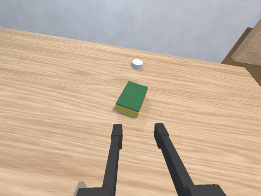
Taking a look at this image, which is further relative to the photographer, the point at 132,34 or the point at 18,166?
the point at 132,34

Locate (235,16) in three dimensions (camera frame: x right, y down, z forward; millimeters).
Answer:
(503, -389, 604)

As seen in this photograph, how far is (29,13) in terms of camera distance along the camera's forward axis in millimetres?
716

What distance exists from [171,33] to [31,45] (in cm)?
67.5

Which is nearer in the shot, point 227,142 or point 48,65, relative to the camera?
point 227,142

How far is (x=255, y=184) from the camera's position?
0.27 metres

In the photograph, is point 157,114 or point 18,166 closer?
point 18,166

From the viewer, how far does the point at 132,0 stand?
610mm

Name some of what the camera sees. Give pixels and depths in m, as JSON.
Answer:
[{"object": "sponge", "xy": [132, 99], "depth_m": 0.342}, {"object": "cap", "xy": [137, 64], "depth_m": 0.482}]

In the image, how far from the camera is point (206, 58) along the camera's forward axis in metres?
0.78

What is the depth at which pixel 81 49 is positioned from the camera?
546 millimetres

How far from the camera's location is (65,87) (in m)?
0.39

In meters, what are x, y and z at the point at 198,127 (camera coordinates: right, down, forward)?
(0.186, 0.082, 0.344)

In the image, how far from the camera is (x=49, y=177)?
0.24m

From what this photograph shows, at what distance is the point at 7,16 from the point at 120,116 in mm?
969

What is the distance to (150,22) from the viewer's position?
669 millimetres

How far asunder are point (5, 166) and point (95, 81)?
28.9 cm

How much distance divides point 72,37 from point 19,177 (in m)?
0.78
